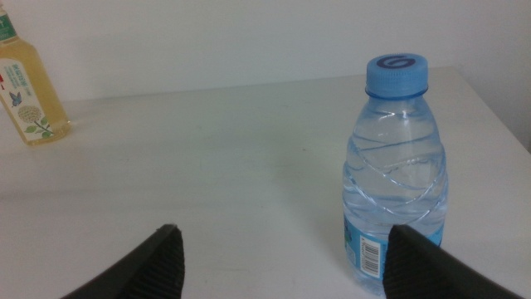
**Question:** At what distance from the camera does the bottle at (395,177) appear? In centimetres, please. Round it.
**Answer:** 21cm.

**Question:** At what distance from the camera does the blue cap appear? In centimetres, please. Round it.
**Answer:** 19cm.

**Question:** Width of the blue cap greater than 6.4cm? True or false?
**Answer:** False.

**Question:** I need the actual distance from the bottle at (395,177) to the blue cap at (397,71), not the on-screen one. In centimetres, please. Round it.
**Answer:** 6cm.

